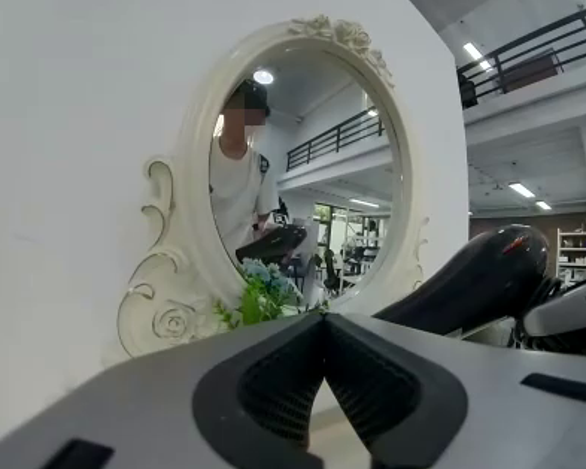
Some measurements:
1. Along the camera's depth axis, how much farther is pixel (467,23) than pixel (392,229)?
1.776 m
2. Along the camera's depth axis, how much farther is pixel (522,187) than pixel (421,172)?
2.849 m
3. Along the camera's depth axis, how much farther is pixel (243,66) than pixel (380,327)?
0.232 m
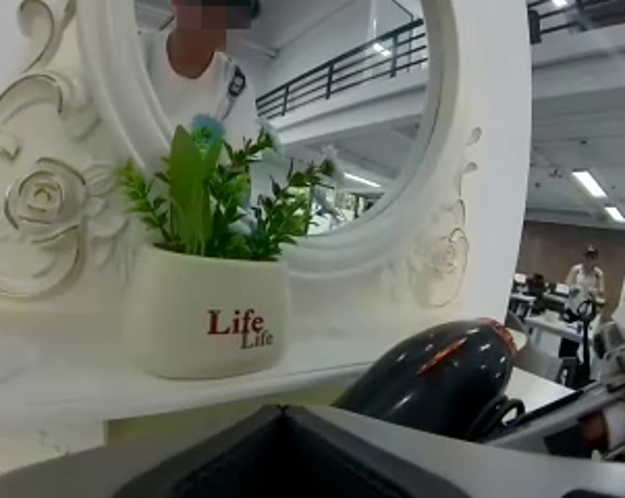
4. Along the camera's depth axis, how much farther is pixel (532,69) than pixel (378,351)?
2.013 m
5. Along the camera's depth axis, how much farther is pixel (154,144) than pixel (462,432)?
0.051 m
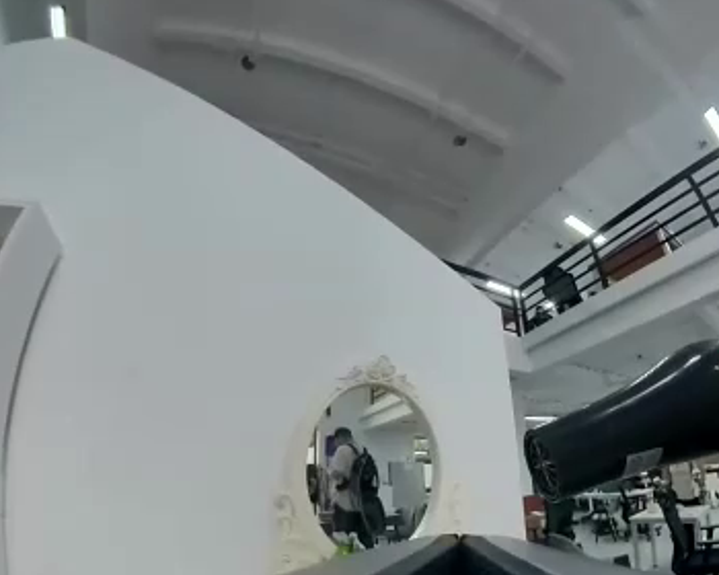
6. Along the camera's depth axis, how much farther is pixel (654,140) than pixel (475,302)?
1.790 m
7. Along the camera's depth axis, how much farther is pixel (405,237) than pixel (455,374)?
0.356 m
